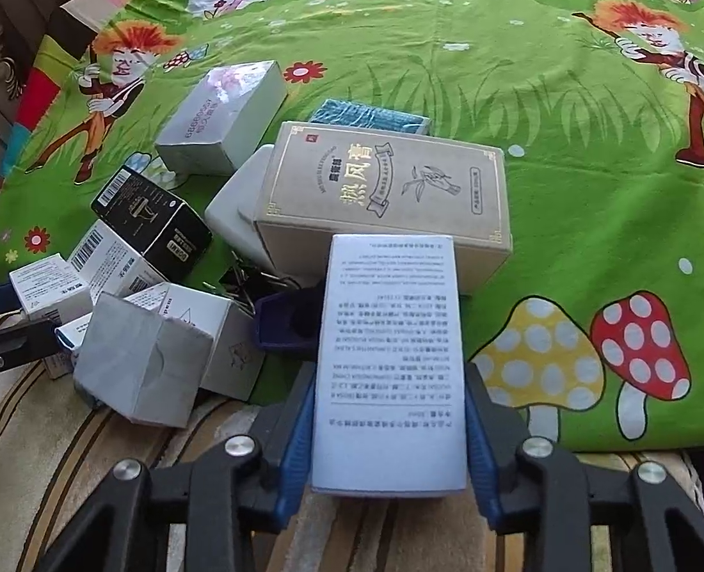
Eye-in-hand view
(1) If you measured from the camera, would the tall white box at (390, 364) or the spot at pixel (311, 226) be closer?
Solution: the tall white box at (390, 364)
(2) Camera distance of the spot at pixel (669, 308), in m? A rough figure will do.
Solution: 0.15 meters
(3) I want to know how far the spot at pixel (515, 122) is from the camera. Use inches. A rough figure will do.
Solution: 9 inches
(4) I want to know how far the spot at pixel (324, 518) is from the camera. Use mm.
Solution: 112 millimeters
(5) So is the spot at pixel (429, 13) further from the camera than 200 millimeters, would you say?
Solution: yes
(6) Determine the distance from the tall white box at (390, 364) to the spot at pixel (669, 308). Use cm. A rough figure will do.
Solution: 15 centimeters
